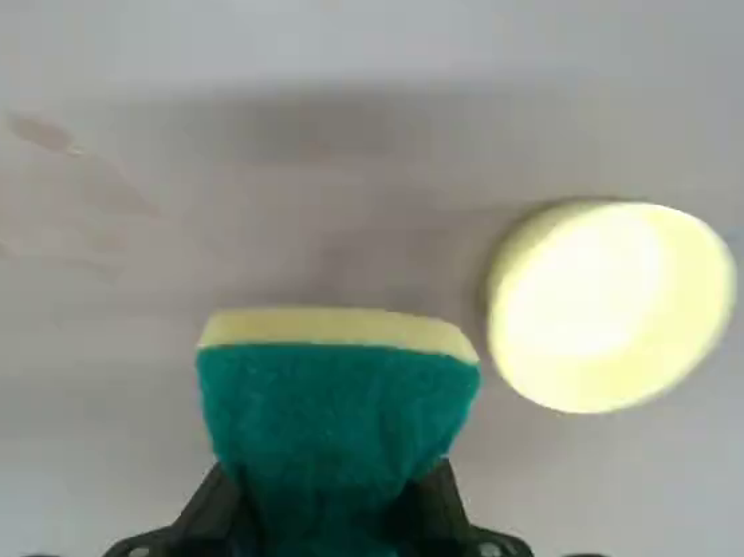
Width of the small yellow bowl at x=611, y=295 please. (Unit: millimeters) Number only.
124
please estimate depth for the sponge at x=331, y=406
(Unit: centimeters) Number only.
11.6
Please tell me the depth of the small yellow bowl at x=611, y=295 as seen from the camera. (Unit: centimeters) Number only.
29.4
